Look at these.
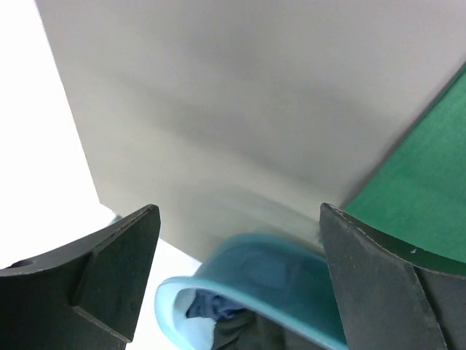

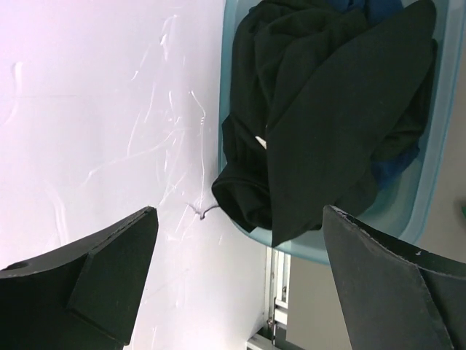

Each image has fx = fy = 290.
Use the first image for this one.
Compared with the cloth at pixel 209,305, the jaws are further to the right in the image.
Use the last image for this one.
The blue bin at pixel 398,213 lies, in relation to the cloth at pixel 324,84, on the right side of it in the image.
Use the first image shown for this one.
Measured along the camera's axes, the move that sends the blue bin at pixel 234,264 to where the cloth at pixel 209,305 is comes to 2 centimeters to the left, 5 centimeters down and 3 centimeters forward.
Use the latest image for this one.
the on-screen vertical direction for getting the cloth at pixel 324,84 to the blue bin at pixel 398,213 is down
